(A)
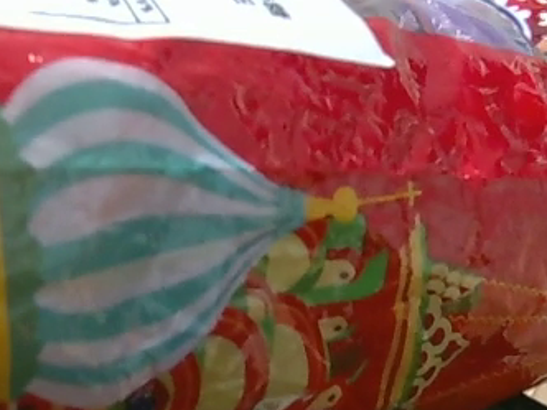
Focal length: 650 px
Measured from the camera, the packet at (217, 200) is 64 mm away.
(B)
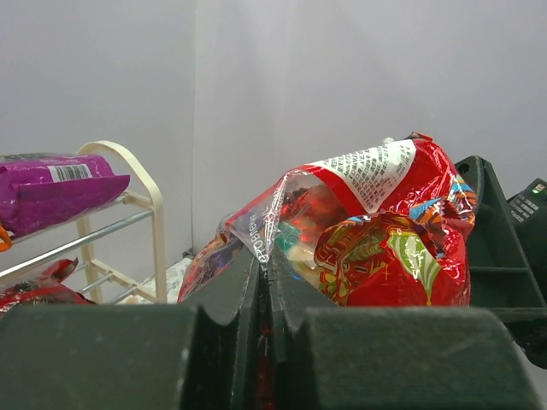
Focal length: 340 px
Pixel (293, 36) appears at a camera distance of 658 mm.
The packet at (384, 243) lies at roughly 120 mm from the camera.
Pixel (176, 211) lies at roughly 901 mm from the camera.
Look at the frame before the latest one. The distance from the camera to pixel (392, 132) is 75 mm.
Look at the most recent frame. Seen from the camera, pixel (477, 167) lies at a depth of 209 mm.
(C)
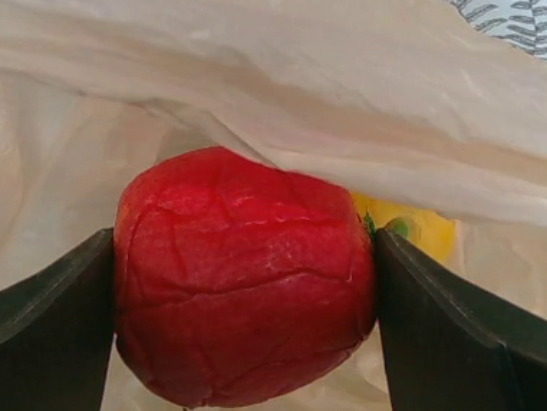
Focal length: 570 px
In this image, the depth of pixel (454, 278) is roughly 110 mm.
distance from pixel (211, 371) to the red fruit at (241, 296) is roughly 18 mm
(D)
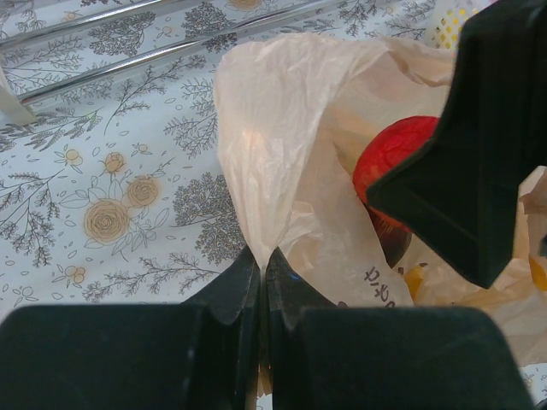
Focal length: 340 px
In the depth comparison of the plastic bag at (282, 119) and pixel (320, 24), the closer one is the plastic bag at (282, 119).
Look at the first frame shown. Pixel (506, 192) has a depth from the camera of 82 mm.
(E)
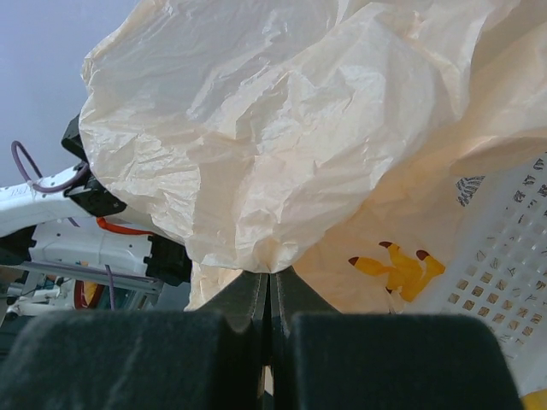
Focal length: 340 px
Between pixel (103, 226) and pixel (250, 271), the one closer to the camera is pixel (250, 271).
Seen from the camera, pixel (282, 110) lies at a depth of 138 mm.
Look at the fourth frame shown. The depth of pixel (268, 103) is 138 mm.
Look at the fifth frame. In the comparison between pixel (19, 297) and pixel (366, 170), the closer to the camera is pixel (366, 170).
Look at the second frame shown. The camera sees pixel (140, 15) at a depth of 641 mm.
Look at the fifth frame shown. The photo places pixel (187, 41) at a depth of 158 mm.
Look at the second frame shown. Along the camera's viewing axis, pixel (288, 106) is 709 mm out.
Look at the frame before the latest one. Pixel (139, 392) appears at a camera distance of 28 mm.
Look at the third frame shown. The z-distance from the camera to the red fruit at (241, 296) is 122 mm.
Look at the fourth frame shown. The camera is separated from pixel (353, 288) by 191 mm.
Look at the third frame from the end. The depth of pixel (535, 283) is 206 mm.
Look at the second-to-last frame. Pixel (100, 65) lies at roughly 332 mm from the camera.
